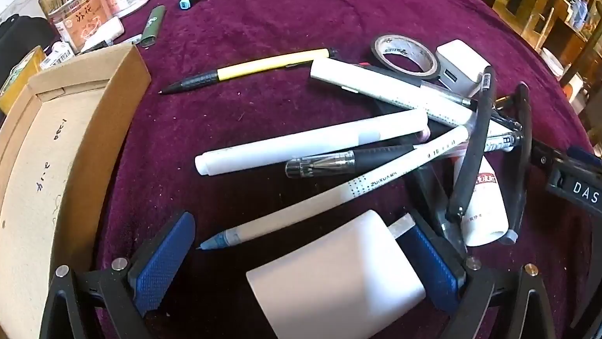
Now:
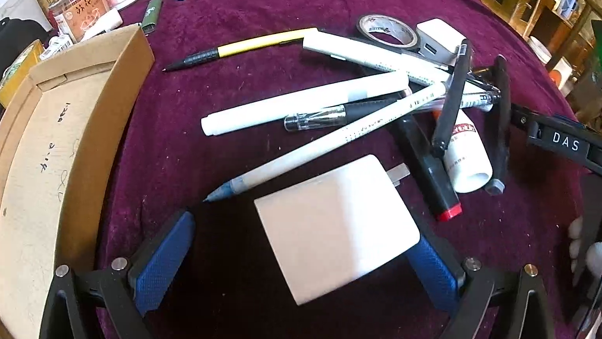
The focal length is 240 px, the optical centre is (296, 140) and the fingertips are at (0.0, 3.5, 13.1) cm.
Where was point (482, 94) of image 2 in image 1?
[505, 136]
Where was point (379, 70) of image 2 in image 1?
[396, 106]
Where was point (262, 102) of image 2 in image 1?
[263, 142]
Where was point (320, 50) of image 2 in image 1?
[329, 81]
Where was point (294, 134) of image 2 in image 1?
[297, 180]
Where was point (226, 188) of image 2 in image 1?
[219, 240]
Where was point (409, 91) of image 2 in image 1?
[427, 132]
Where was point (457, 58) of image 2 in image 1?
[480, 90]
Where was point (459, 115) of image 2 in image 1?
[481, 165]
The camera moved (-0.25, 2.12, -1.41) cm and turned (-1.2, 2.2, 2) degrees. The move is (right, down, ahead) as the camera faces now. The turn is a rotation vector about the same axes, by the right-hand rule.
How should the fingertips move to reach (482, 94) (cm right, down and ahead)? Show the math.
Match in image 1: (505, 136)
Lens distortion: too large to triangulate
Estimated depth ≈ 12.4 cm
Right of the camera ≈ 12.5 cm
Down from the camera ≈ -3.1 cm
Offset = (right, down, depth) - fingertips = (12.5, -3.1, 12.4) - (0.0, 3.5, 13.1) = (12.5, -6.6, -0.7) cm
Would closing now pinch that exact spot? no
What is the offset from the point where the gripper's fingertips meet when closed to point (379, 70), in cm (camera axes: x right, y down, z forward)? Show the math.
Match in image 1: (396, 106)
Lens distortion: too large to triangulate
Estimated depth ≈ 14.7 cm
Right of the camera ≈ 5.5 cm
Down from the camera ≈ -4.7 cm
Offset = (right, down, depth) - fingertips = (5.5, -4.7, 14.7) - (0.0, 3.5, 13.1) = (5.5, -8.2, 1.6) cm
Would closing now pinch that exact spot? no
